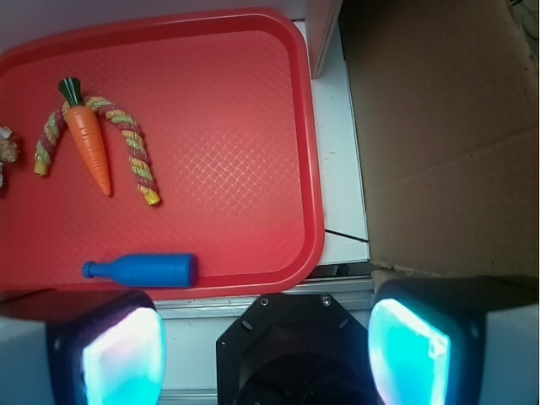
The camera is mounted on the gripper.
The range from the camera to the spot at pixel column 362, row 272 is 28.3 cm.
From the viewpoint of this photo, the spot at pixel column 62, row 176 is 28.9 cm away.
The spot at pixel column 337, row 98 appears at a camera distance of 30.0 cm.
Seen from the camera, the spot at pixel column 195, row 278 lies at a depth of 26.9 cm.
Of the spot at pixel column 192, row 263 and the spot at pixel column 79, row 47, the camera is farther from the spot at pixel column 79, row 47.
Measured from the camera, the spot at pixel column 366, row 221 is 28.6 cm away.
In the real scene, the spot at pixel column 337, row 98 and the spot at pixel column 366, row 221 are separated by 13.7 cm, point to point.
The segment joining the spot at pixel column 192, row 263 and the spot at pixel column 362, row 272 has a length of 17.0 cm.
